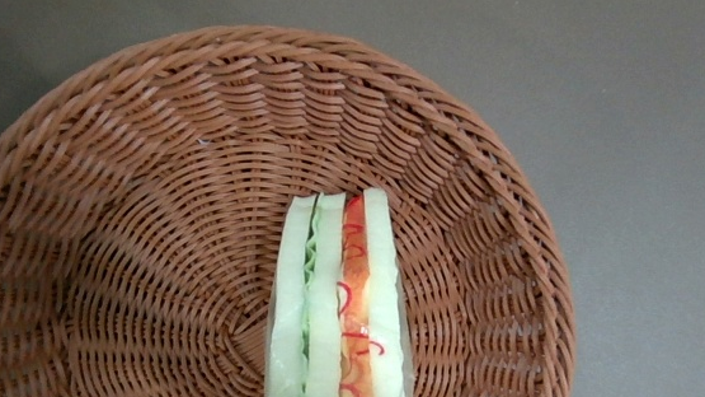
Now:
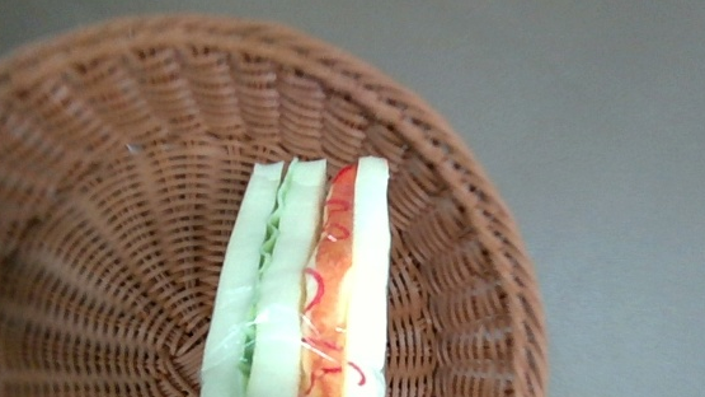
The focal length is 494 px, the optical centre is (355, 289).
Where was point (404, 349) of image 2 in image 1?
[441, 339]
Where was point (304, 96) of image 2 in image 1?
[367, 104]
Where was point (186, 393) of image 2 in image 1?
[241, 368]
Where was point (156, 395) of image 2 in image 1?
[214, 368]
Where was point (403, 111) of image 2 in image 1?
[458, 123]
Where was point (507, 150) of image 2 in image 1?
[544, 160]
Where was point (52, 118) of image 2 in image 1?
[139, 114]
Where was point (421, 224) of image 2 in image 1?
[464, 225]
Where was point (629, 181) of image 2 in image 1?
[656, 194]
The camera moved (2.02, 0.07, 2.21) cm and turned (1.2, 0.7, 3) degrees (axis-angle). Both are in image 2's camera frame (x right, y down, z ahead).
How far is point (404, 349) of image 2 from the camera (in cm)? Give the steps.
Same point in image 1: (441, 339)
Lens distortion: small
Without the rotation = (441, 339) rotated by (-1.2, -0.7, -3) degrees = (438, 345)
Shift in x = 438 - 404 = 34 px
Pixels from centre = 438 - 355 = 83 px
Depth = (focal length * move right - pixels from centre * move ahead) / shift = (494 * 2.02 - 83 * 2.21) / 34 = (997.88 - 183.43) / 34 = 814.45 / 34 = 24.0 cm
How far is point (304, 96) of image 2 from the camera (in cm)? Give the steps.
Same point in image 1: (367, 104)
Lens distortion: small
Without the rotation = (367, 104) rotated by (-1.2, -0.7, -3) degrees = (352, 116)
Shift in x = 352 - 304 = 48 px
Pixels from centre = 352 - 355 = -3 px
Depth = (focal length * move right - pixels from centre * move ahead) / shift = (494 * 2.02 - (-3) * 2.21) / 48 = (997.88 - (-6.63)) / 48 = 1004.51 / 48 = 20.9 cm
